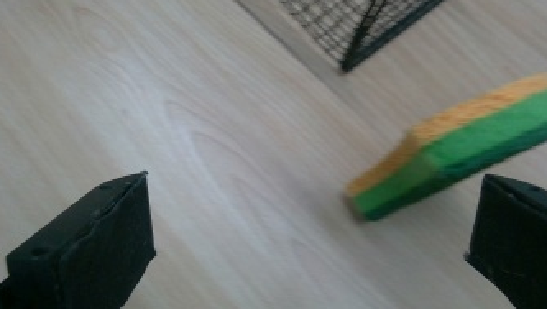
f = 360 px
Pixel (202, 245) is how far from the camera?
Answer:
0.196 meters.
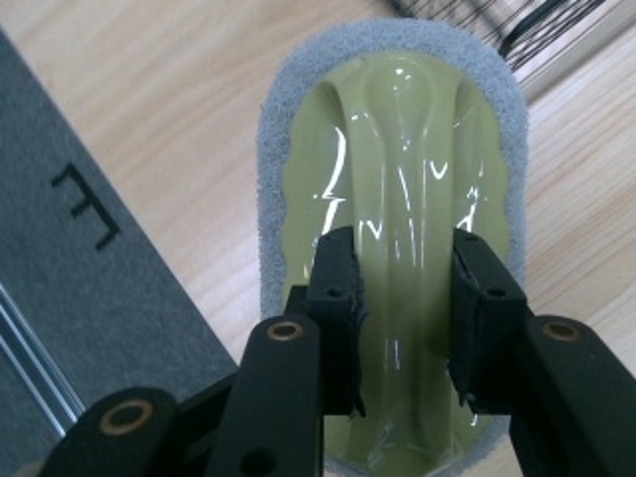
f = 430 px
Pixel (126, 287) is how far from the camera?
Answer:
0.978 meters.
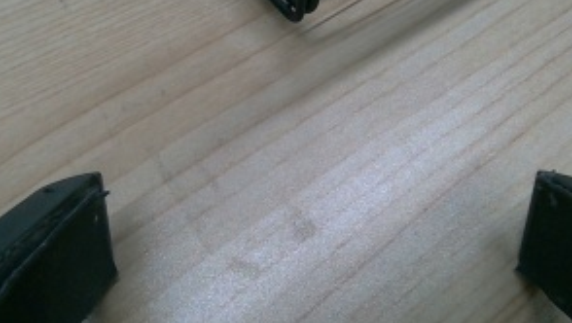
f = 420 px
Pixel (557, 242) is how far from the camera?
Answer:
0.080 meters.
